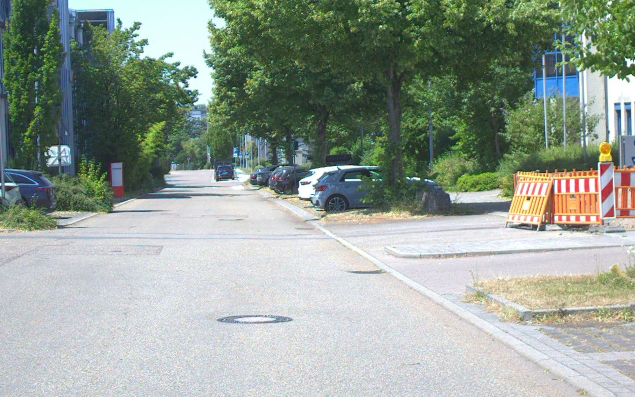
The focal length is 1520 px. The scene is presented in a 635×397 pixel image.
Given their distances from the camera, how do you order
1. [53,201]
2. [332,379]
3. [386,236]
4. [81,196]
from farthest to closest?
1. [81,196]
2. [53,201]
3. [386,236]
4. [332,379]

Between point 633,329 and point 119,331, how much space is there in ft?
16.6

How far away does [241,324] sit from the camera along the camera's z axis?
52.3 feet

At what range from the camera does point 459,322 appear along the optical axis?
51.5 ft

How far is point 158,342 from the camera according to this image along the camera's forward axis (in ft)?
47.4

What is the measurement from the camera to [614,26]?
1697cm

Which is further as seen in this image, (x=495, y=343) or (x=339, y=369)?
(x=495, y=343)

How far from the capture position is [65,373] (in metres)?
12.1

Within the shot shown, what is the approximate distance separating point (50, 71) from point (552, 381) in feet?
143

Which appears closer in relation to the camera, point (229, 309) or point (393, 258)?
point (229, 309)

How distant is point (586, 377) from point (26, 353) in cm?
509

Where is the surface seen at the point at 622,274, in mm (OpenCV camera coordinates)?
(4080, 1013, 20449)

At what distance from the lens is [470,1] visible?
125 feet

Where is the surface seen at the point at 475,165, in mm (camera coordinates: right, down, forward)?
(6572, -1369, 63462)

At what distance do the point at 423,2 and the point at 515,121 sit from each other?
21.5 meters

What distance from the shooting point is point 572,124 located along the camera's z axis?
165 ft

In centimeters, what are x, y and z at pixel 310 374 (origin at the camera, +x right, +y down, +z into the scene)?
(-6, 137, 1192)

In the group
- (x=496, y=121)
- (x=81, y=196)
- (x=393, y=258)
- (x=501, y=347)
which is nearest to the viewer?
(x=501, y=347)

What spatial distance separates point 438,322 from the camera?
15.8 meters

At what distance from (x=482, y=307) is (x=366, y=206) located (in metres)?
28.8

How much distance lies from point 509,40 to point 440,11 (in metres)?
2.59

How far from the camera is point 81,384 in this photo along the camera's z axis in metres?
11.5

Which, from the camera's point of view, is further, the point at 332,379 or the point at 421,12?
the point at 421,12
